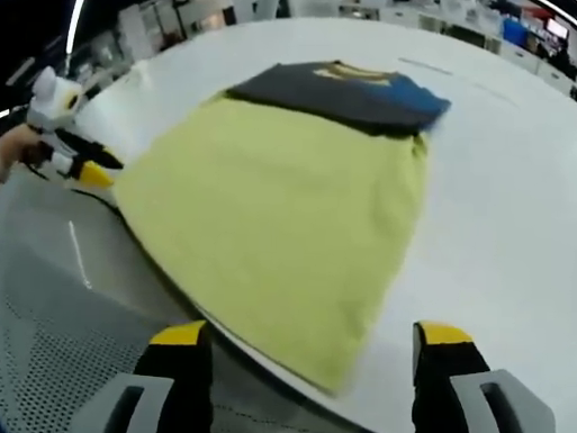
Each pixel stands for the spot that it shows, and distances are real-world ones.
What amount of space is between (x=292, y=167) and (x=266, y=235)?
79 mm

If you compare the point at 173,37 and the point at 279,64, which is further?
the point at 173,37

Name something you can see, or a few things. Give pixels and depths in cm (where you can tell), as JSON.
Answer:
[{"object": "dark grey folded garment", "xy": [343, 95], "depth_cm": 30.0}, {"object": "round white table", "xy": [540, 220]}, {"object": "yellow-green template", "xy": [281, 209], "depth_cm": 20.1}]

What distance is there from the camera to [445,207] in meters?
0.174

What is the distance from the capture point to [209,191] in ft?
0.758

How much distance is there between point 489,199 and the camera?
0.553 ft

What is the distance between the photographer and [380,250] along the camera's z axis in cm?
16.2

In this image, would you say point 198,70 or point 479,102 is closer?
point 479,102

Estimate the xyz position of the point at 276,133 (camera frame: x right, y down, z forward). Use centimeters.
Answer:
(-1.6, -9.8, 27.0)

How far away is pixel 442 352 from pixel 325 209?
14.2 cm

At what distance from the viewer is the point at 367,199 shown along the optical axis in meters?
0.191

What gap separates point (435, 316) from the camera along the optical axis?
127 millimetres

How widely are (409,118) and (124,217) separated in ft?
1.180

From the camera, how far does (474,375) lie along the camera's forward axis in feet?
0.157

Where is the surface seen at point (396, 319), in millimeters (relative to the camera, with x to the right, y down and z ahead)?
(69, 68, 133)

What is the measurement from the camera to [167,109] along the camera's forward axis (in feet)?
1.337

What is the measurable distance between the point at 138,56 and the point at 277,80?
6222mm

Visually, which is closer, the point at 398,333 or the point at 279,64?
the point at 398,333
